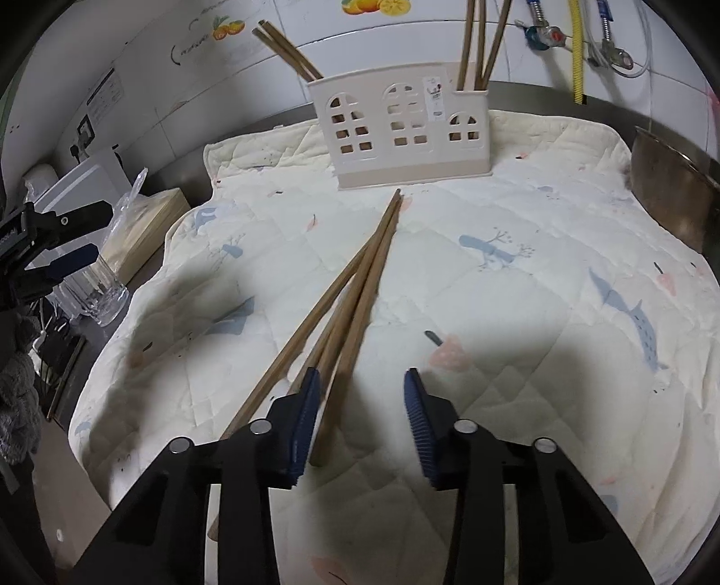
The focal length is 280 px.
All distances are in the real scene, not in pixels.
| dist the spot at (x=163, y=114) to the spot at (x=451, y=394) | 0.683 m |
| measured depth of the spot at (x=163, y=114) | 0.365 m |
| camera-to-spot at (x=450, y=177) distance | 0.286 m |
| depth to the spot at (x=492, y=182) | 0.266 m |
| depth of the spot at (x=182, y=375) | 0.176 m |
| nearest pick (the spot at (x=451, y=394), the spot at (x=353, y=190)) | the spot at (x=451, y=394) |
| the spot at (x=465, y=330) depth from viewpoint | 0.152 m |
